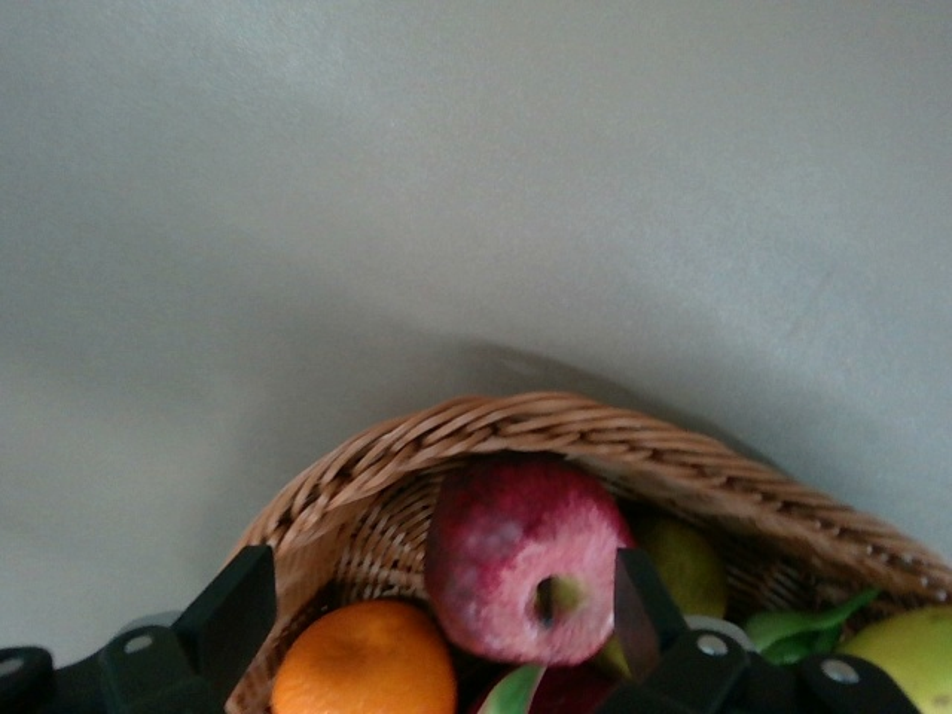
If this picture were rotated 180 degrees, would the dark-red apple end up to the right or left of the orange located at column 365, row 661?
left
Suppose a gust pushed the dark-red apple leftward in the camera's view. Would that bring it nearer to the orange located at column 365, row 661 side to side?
yes
